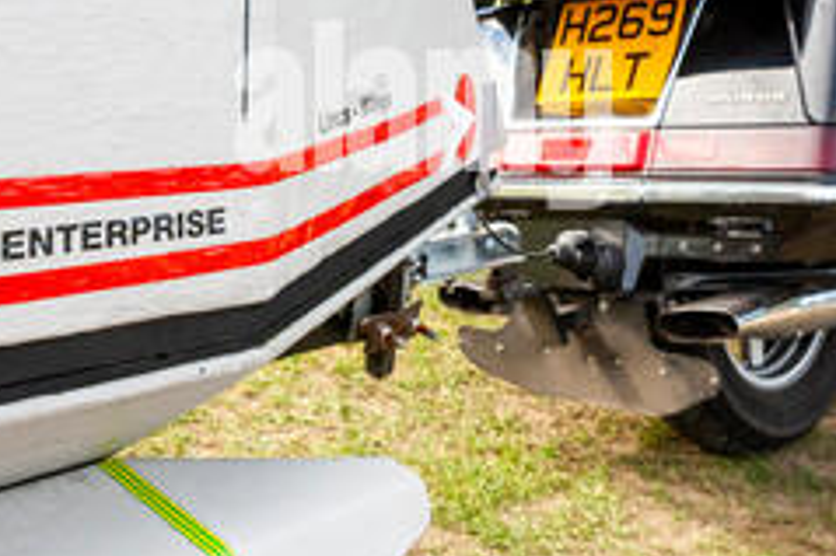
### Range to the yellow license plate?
about 2.69 m

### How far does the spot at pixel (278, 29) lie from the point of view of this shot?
about 1.66 m

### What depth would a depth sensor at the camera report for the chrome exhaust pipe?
about 2.54 m

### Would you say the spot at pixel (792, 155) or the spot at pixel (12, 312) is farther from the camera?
the spot at pixel (792, 155)

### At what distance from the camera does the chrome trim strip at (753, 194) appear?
about 2.50 m

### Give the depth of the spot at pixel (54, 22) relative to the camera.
about 1.52 m

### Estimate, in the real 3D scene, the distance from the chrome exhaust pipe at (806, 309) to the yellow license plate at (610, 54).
about 0.49 m

